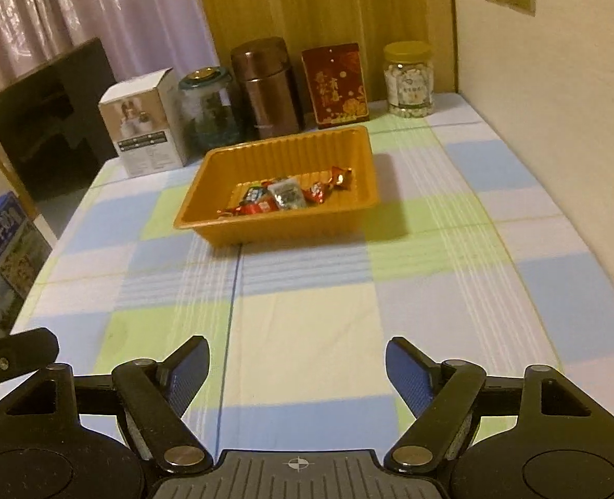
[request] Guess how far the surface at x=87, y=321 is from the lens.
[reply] Roughly 48.0 centimetres
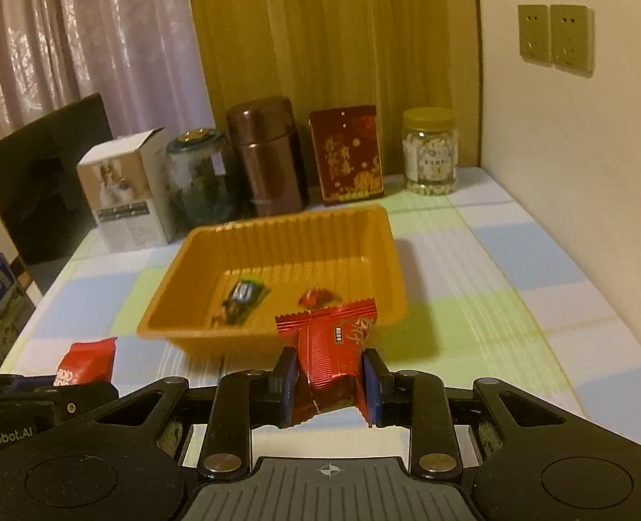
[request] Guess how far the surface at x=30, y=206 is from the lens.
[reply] Roughly 73.1 centimetres
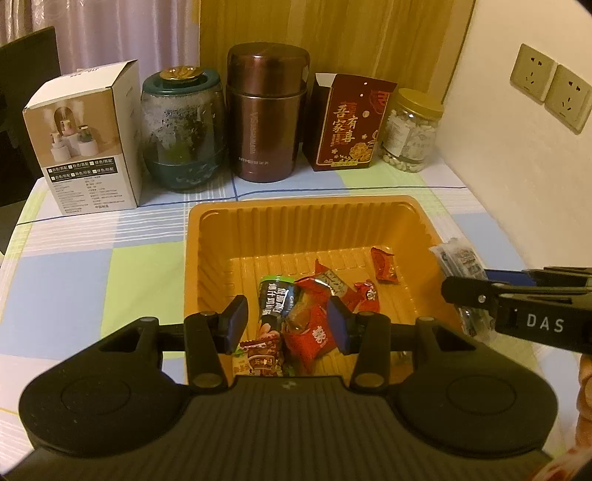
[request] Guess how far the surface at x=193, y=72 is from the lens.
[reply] Roughly 29.3 centimetres
